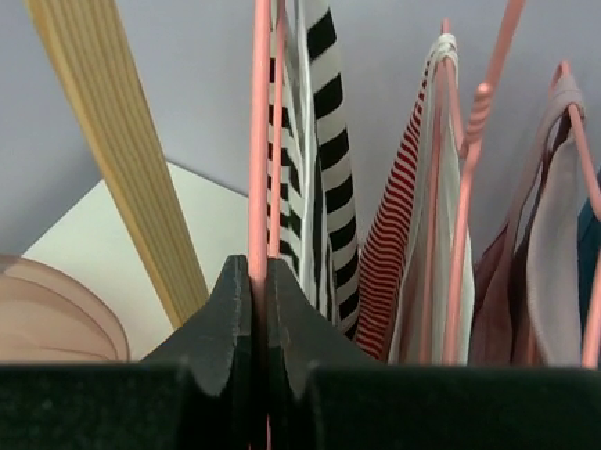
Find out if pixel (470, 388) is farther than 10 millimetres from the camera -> yes
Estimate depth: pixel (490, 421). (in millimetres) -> 33 millimetres
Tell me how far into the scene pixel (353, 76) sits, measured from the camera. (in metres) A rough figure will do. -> 0.53 metres
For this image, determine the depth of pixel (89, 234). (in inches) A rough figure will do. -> 31 inches
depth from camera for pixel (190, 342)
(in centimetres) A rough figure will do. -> 9 centimetres
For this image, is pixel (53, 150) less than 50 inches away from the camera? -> yes
